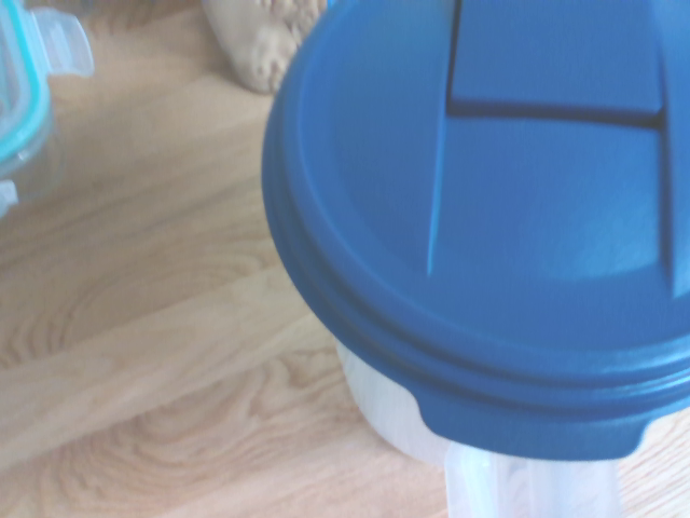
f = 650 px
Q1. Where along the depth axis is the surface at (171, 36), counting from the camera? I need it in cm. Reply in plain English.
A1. The camera's distance to the surface at (171, 36) comes out to 45.4 cm.

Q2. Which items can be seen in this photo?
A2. A clear container with a blue lid, part of a clear container with a teal rim and clear clips, and part of a clear container or bag holding something beige.

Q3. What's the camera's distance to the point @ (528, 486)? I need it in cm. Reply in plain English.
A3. The camera's distance to the point @ (528, 486) comes out to 32.6 cm.

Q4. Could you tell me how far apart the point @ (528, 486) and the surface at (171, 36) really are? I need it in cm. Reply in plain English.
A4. Between the point @ (528, 486) and the surface at (171, 36), the distance is 36.1 cm.

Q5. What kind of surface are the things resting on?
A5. A light wood-grain surface

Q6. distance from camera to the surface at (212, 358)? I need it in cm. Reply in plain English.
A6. Along the camera's viewing axis, the surface at (212, 358) is 36.1 cm out.

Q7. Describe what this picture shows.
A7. A close, slightly blurry view from above of a round, blue-lidded clear container on a wood-grain surface, with parts of other containers at the top and left edges.

